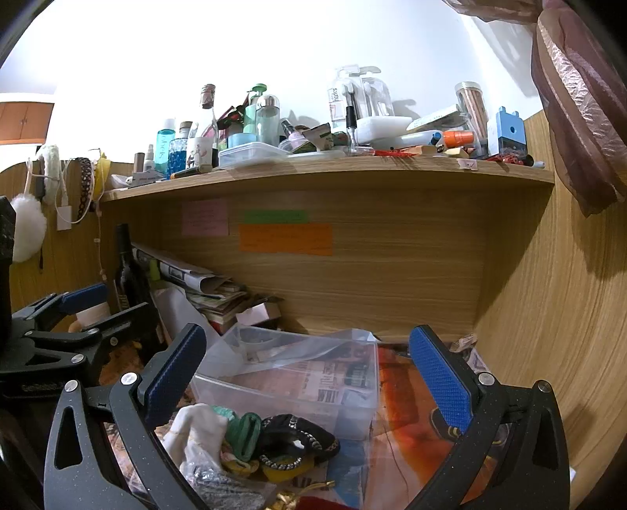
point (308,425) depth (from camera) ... 20 centimetres
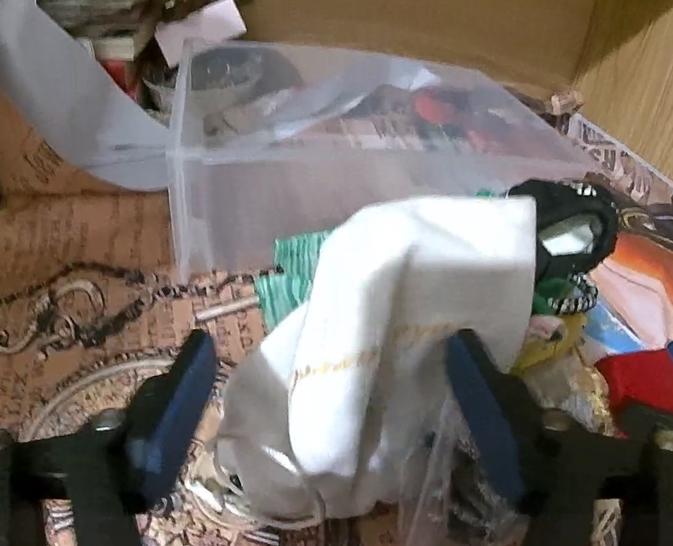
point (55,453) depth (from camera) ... 6 centimetres
